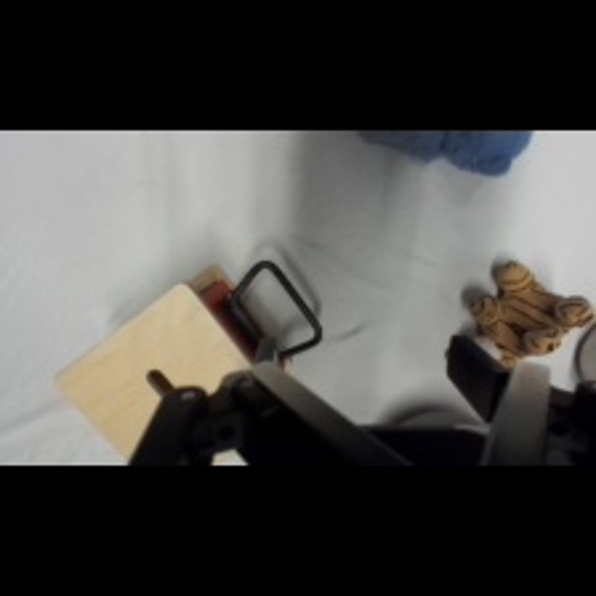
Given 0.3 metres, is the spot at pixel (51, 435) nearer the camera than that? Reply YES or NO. NO
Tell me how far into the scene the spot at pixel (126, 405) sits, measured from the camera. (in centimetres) 29.2
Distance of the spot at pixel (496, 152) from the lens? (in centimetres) 27.1
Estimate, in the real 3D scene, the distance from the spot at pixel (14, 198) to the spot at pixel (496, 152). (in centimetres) 48.7
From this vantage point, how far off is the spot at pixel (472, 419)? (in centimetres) 41.6
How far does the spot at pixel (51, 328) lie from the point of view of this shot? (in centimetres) 39.2
